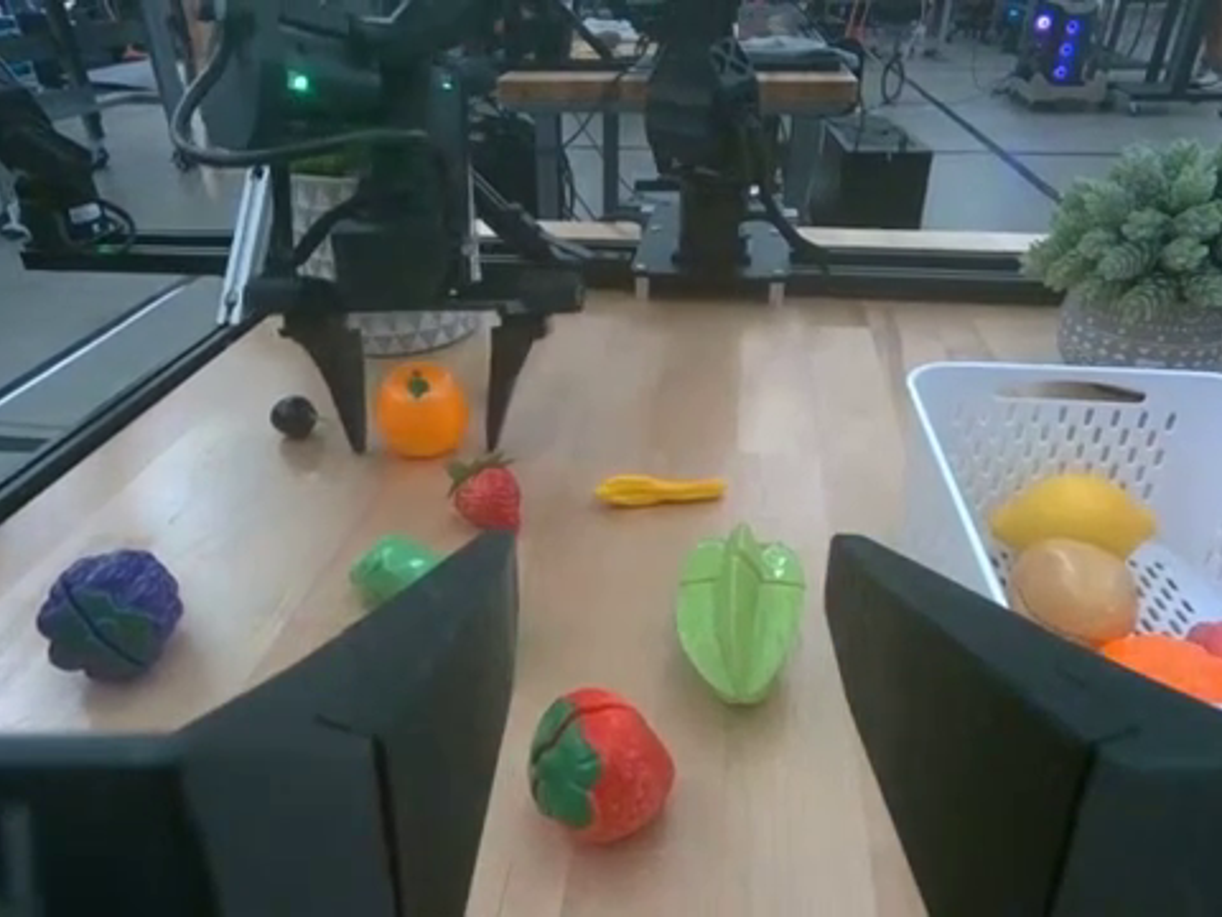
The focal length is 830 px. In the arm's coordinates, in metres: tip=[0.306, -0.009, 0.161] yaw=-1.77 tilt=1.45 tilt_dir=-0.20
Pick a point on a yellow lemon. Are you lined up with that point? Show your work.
Yellow lemon: at (1073, 508)
Going straight down, the gripper lands: below the image
Gap right in the image ≈ 0.193 m
Gap up in the image ≈ 0.212 m
Image right, in the arm's axes = (cos(yaw), sin(yaw)) = (cos(-1.77), sin(-1.77)) = (-0.198, -0.980)
Image up, in the arm's axes = (-sin(yaw), cos(yaw)) = (0.980, -0.198)
Move = gap right × image right + gap up × image up = 0.193 × (-0.198, -0.980) + 0.212 × (0.980, -0.198) = (0.170, -0.231) m
New position = tip + move = (0.306, -0.009) + (0.170, -0.231) = (0.476, -0.240) m
Distance to move = √(0.170² + (-0.231)²) = 0.287 m
Lined up (within 0.02 m)? 0.287 ≥ 0.02, so no
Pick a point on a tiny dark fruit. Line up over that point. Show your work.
Tiny dark fruit: at (294, 416)
Going straight down, the gripper lands: below the image
Gap right in the image ≈ -0.187 m
Gap up in the image ≈ 0.353 m
Image right, in the arm's axes = (cos(yaw), sin(yaw)) = (cos(-1.77), sin(-1.77)) = (-0.198, -0.980)
Image up, in the arm's axes = (-sin(yaw), cos(yaw)) = (0.980, -0.198)
Move = gap right × image right + gap up × image up = -0.187 × (-0.198, -0.980) + 0.353 × (0.980, -0.198) = (0.383, 0.113) m
New position = tip + move = (0.306, -0.009) + (0.383, 0.113) = (0.689, 0.104) m
Distance to move = √(0.383² + 0.113²) = 0.399 m
Already lined up (within 0.02 m)? 0.399 ≥ 0.02, so no
